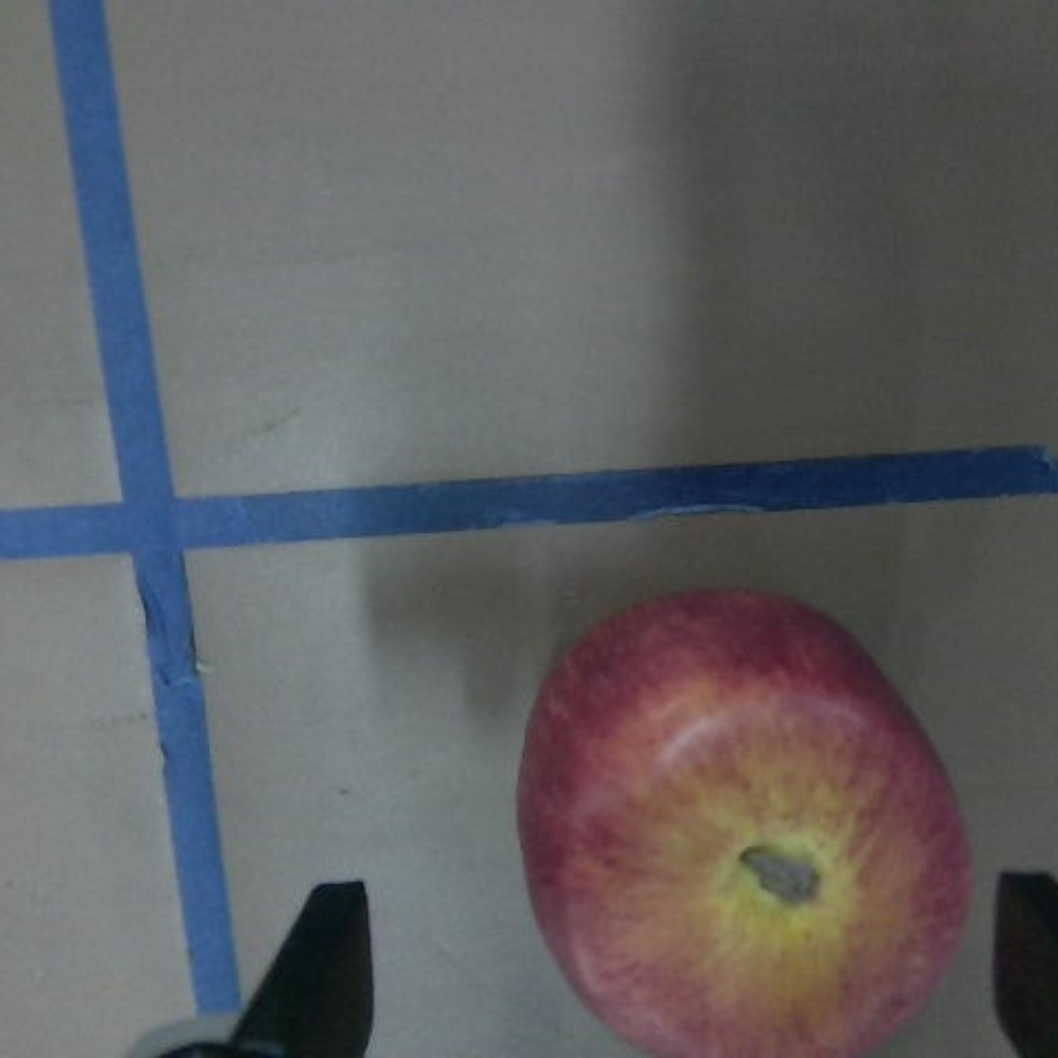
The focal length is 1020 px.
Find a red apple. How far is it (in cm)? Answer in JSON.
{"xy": [739, 825], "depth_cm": 15.0}
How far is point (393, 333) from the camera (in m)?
0.19
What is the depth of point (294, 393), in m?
0.19
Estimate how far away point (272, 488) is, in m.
0.19
